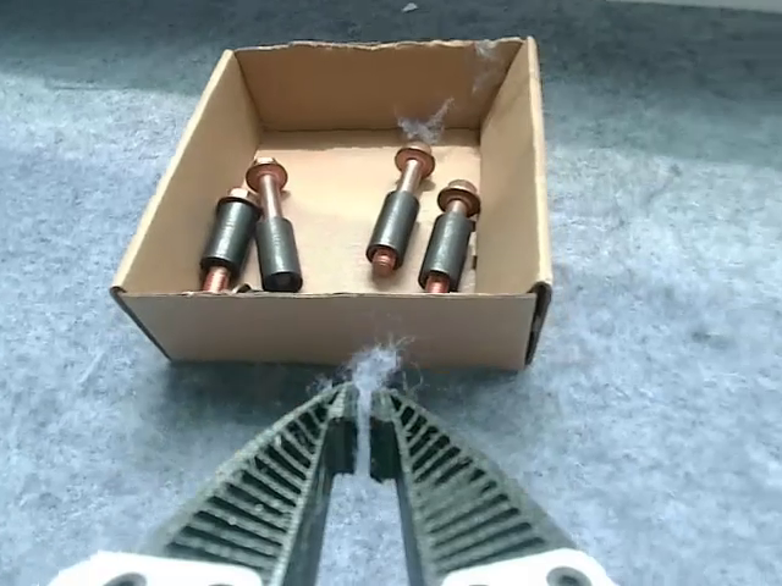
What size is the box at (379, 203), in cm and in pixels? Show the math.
True size ≈ 14.9 cm
Edge pixels: (149, 203), (545, 203)
Size in pixels = 545 - 149 = 396 px
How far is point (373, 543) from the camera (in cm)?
18.1
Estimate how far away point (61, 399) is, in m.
0.223
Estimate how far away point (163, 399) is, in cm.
22.0
